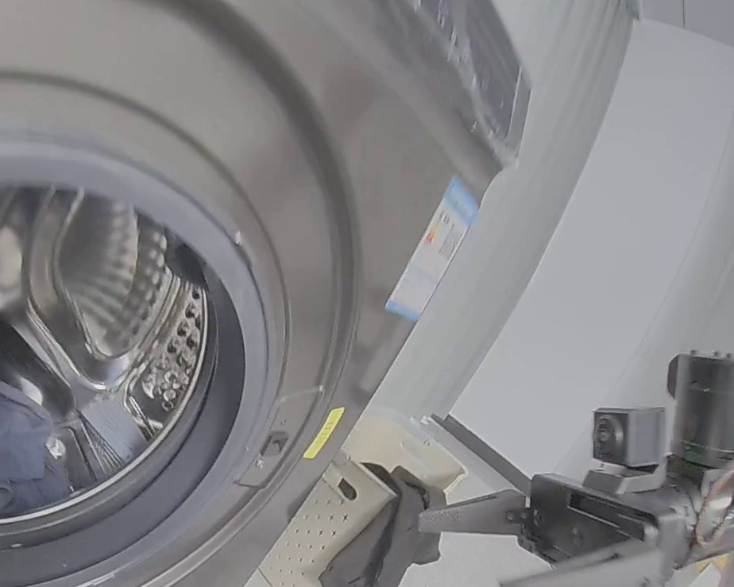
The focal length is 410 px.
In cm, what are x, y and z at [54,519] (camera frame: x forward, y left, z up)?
(24.3, 25.5, -18.6)

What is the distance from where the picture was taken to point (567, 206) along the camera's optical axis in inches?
93.38

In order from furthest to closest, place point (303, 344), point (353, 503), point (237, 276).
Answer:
point (353, 503) > point (303, 344) > point (237, 276)

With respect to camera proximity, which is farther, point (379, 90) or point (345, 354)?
point (345, 354)

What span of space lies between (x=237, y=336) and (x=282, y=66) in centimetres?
15.1

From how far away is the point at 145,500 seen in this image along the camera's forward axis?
0.28 m

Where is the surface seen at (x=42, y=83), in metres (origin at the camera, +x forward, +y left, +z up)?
(0.118, 0.109, 0.087)

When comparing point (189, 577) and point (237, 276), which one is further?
point (189, 577)

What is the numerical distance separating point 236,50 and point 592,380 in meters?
2.43

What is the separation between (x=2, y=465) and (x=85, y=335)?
0.23 m

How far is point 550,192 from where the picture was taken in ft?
6.97

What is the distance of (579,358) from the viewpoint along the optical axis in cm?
222.7

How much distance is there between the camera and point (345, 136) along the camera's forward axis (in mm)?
230

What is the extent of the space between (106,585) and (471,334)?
81.90 inches

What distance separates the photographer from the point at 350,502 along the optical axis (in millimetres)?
629

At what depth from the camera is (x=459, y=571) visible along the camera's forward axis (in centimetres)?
113.4

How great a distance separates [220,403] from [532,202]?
2.01 metres

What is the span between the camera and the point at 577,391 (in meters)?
2.21

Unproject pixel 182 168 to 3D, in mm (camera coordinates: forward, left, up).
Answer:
(176, 79, 60)

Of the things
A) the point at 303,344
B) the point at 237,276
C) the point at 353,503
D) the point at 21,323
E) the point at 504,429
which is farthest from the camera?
the point at 504,429

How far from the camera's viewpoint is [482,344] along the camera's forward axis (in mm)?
2372

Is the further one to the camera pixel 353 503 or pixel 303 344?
pixel 353 503

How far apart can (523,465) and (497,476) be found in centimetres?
17.6
